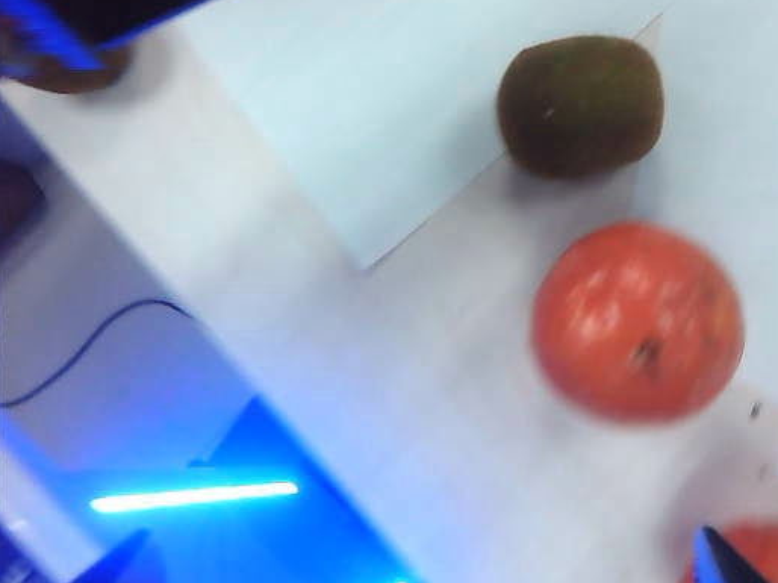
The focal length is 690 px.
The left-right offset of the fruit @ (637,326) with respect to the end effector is 56 mm to the right.
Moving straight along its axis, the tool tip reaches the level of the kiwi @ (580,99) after 213 mm.
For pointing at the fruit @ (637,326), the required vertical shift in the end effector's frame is down.
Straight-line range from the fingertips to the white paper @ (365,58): 308 mm.
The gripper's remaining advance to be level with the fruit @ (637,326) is 128 mm.
